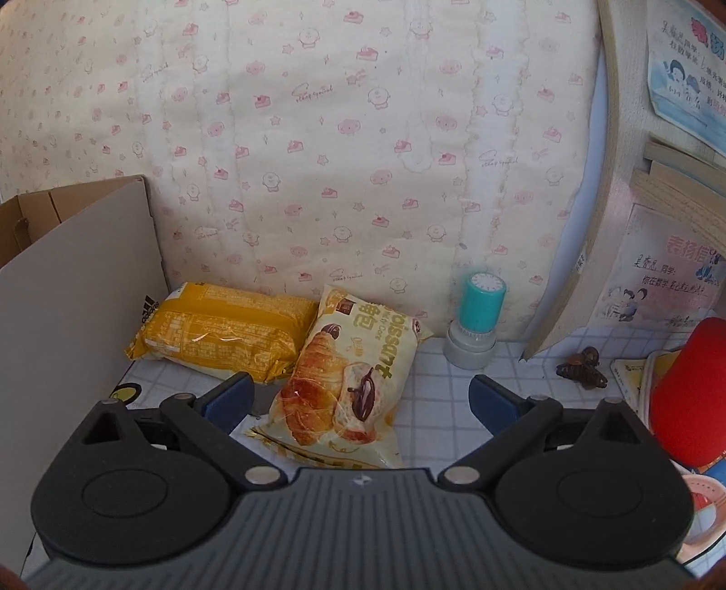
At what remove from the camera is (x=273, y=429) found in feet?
0.479

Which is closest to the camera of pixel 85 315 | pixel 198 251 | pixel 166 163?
pixel 85 315

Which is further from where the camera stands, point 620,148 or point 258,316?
point 258,316

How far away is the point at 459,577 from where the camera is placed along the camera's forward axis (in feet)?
0.107

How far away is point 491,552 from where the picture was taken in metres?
0.036

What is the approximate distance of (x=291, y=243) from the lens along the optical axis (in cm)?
21.9

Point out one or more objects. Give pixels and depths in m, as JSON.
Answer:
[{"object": "cream croissant packet", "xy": [347, 377], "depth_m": 0.158}, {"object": "cardboard box", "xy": [77, 291], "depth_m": 0.145}, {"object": "brown hair clip", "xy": [583, 368], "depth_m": 0.201}, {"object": "teal stamp", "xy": [477, 327], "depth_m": 0.210}, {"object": "yellow snack packet", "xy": [223, 334], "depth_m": 0.189}]

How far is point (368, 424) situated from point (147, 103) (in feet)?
0.765

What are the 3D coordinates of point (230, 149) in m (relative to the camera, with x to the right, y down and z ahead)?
(-0.081, -0.088, 0.181)

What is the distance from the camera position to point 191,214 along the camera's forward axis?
0.690 feet

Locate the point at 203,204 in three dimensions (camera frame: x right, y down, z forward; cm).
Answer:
(-10.8, -6.1, 20.4)

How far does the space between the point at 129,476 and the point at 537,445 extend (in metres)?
0.089

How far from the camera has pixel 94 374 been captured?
0.525ft

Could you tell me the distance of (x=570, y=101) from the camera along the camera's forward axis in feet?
0.455

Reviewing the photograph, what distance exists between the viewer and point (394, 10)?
12.7 cm

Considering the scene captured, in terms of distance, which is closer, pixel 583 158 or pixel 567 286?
pixel 583 158

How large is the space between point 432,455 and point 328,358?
0.258 feet

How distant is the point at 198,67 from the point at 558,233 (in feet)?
0.804
